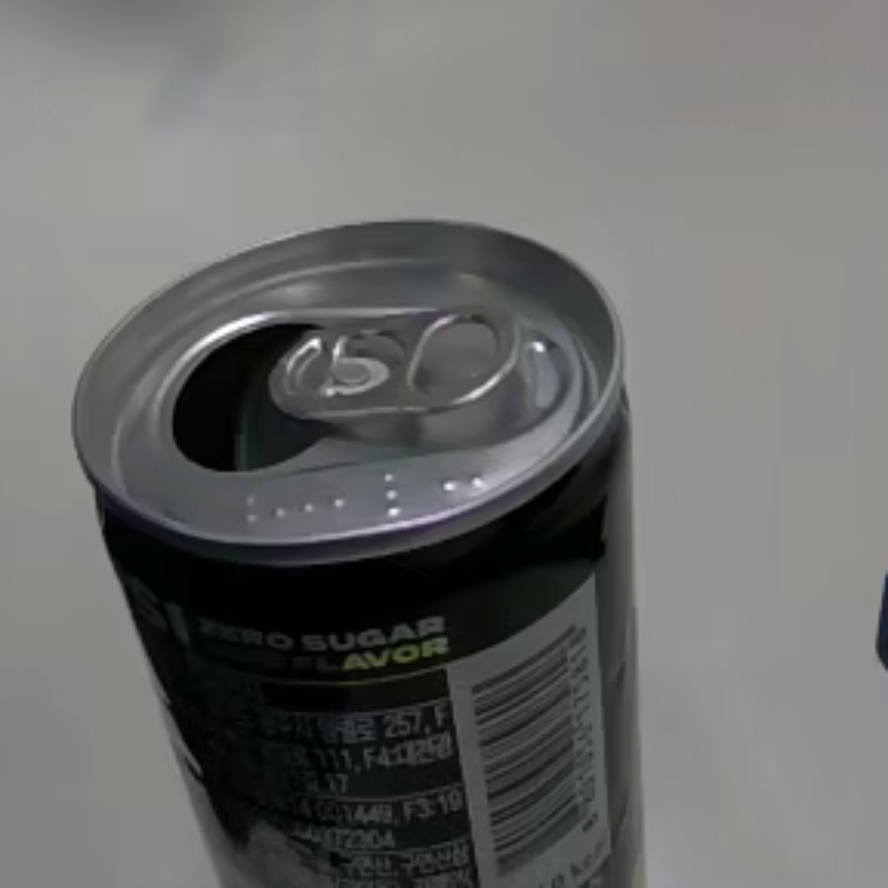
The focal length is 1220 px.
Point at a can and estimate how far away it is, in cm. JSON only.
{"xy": [374, 565], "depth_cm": 9.5}
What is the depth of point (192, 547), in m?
0.098
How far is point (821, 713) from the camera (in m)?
0.192
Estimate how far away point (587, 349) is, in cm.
11.2
